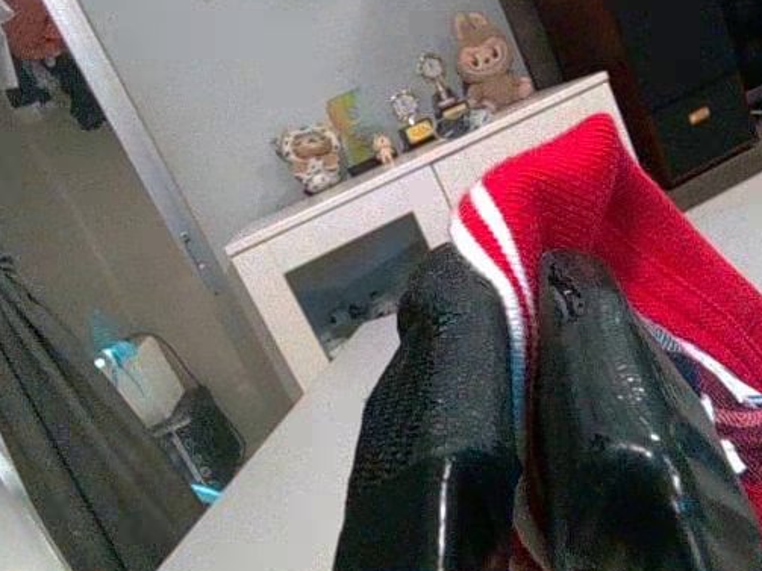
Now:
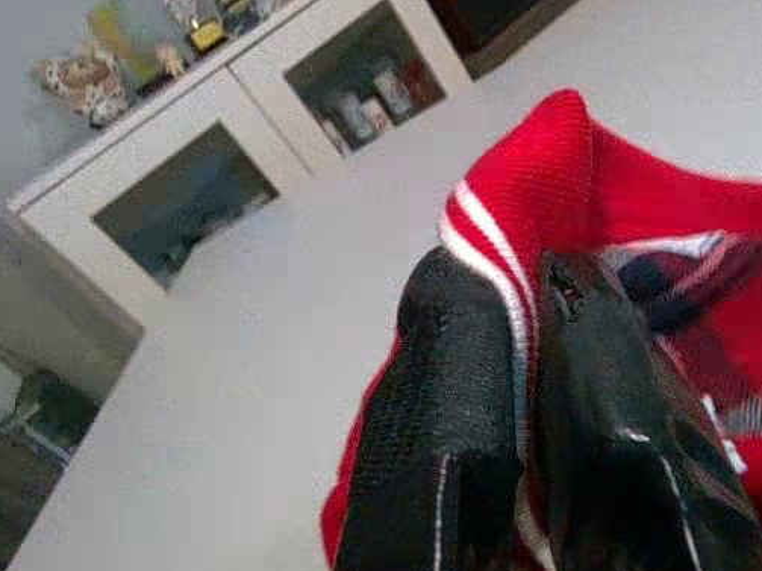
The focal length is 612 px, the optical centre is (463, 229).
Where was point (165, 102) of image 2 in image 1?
[371, 186]
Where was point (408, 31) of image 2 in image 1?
hidden
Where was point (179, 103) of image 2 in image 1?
[382, 189]
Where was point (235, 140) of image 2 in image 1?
[421, 232]
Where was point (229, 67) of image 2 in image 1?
[433, 165]
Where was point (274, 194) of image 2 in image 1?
hidden
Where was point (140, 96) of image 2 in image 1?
[350, 174]
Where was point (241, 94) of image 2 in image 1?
[437, 192]
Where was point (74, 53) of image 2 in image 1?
[309, 130]
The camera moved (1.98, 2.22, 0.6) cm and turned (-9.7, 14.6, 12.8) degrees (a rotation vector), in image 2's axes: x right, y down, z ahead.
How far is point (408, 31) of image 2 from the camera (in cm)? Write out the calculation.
Match in image 1: hidden, so can't triangulate
Depth by eye ≈ 118.5 cm
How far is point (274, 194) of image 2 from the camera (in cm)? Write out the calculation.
Match in image 1: hidden, so can't triangulate
Depth by eye ≈ 115.7 cm
